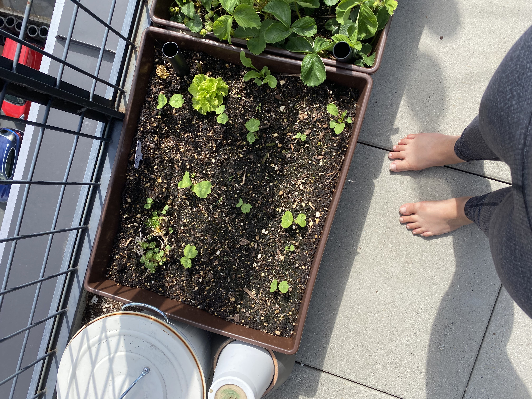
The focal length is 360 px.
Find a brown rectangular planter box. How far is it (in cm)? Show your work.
Position in the image: (119, 181)
Edges: (177, 320), (239, 48)
Size in the image = √((239 − 177)² + (320 − 48)²) = 279 px
Physical size ≈ 61.0 cm
Depth = focal length × physical size / size in the image = 360 × 61.0 / 279 = 78.7 cm
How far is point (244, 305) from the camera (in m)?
0.84
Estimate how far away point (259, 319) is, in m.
0.83
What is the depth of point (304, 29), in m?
0.73
